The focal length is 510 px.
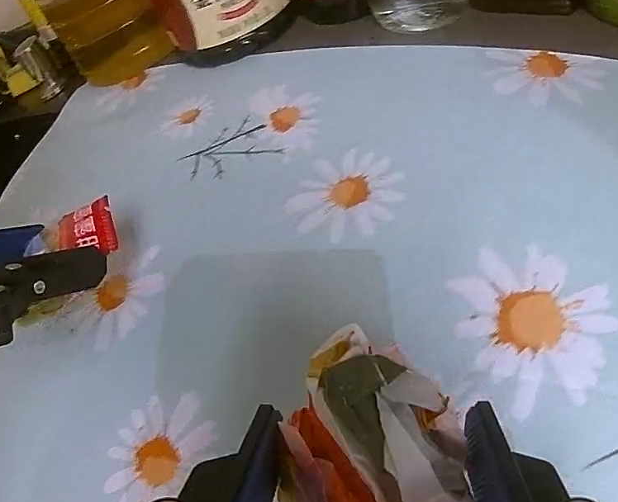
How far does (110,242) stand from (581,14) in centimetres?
30.0

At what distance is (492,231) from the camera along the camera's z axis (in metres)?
0.20

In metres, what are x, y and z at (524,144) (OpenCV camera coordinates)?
(0.099, -0.052, 0.220)

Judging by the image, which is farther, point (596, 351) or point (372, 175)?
point (372, 175)

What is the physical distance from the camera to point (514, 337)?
172 millimetres

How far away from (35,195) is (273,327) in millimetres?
245

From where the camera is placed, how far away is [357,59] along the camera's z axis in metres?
0.30

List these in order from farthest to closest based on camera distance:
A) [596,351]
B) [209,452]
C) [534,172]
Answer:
[534,172], [209,452], [596,351]

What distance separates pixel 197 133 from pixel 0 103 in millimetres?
366

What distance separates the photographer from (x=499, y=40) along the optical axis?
0.27 metres

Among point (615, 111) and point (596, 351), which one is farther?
point (615, 111)

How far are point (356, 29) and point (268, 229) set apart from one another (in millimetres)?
166

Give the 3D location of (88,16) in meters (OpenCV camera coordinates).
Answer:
(-0.177, -0.186, 0.344)

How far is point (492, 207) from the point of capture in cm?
20.7

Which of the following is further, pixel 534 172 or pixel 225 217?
pixel 225 217

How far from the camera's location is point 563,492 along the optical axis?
7.5 cm

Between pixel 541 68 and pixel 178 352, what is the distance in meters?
0.24

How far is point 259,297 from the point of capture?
22.1cm

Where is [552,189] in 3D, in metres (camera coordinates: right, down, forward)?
(0.104, -0.028, 0.202)

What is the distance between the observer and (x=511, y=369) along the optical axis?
16.7 cm

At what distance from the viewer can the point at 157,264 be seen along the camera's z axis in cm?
25.4

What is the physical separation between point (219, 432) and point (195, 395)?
21 mm

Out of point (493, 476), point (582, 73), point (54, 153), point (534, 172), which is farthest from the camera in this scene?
point (54, 153)
